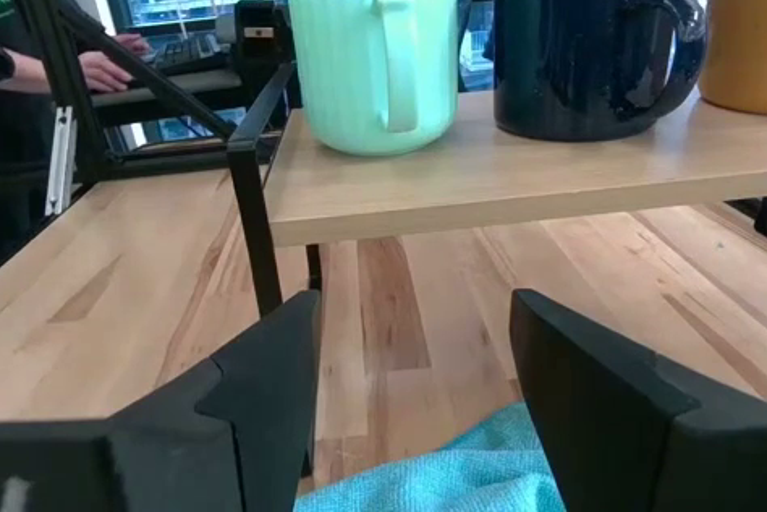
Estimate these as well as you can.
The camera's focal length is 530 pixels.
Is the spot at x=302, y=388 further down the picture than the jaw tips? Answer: Yes
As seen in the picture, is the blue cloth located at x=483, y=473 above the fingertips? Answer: No
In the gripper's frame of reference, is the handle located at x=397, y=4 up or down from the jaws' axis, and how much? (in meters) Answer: Up: 0.064 m
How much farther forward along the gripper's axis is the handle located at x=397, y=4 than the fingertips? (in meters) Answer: 0.144 m
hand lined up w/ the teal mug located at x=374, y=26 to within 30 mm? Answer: No
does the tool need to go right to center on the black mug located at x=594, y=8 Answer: Yes
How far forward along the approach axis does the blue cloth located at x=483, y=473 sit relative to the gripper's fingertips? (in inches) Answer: 3.4 in
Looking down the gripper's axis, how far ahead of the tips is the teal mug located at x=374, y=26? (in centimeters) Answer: 15.1 cm
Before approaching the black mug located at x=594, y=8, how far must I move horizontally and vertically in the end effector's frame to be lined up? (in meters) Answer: Right: 0.090 m, up: 0.062 m
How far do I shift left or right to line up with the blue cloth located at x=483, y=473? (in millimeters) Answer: Right: 40 mm
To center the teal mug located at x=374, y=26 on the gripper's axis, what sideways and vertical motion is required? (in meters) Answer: Left: 0.010 m, up: 0.054 m
